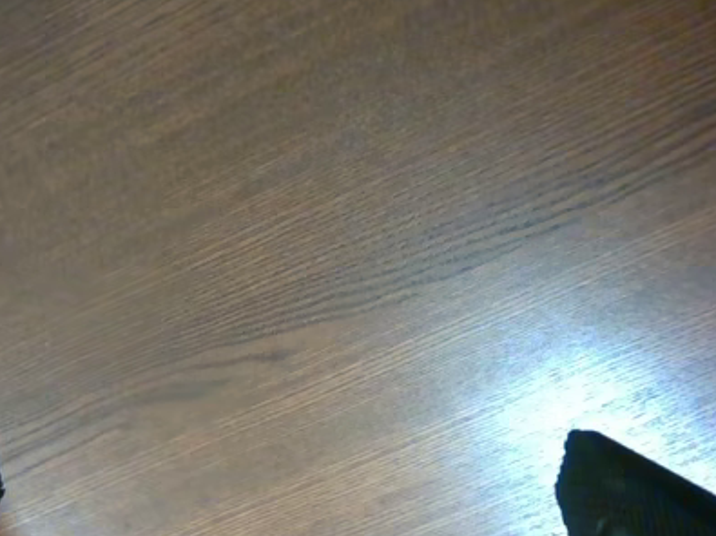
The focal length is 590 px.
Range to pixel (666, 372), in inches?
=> Maybe 13in.
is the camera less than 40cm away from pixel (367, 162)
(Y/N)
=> Y
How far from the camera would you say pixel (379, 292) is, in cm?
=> It's about 32cm away.
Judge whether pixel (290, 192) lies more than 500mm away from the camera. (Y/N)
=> N
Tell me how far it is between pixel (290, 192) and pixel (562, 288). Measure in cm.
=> ~15cm
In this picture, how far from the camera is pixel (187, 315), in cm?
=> 31cm.
